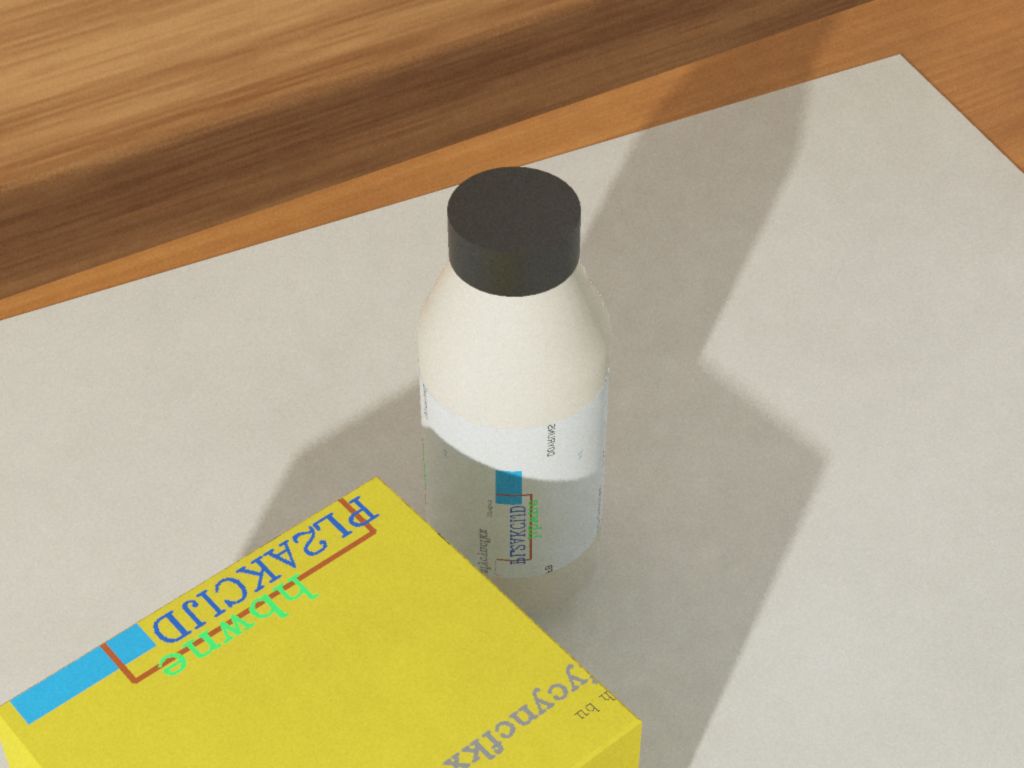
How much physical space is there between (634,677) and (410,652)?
100 millimetres

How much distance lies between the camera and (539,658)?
1.299 feet

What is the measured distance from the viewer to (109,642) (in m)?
0.399

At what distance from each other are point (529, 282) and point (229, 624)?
99 millimetres

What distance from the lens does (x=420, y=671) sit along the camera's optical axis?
1.292 feet

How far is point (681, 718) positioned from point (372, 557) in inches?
4.04

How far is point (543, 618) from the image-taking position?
49.4cm

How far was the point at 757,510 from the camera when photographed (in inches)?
20.48

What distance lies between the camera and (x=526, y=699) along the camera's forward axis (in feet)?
1.276

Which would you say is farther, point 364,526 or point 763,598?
point 763,598

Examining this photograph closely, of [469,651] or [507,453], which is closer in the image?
[469,651]

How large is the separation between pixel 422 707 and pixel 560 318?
0.097 meters

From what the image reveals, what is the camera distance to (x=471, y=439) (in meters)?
0.451

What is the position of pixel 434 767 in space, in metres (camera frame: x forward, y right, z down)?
(0.377, -0.015, 0.076)

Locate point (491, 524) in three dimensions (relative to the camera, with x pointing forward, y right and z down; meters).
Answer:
(0.471, -0.005, 0.035)

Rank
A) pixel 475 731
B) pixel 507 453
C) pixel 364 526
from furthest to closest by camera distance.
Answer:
pixel 507 453 > pixel 364 526 > pixel 475 731

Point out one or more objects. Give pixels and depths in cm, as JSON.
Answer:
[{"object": "bottle", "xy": [516, 388], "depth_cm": 43.7}]

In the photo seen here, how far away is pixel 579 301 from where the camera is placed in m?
0.438
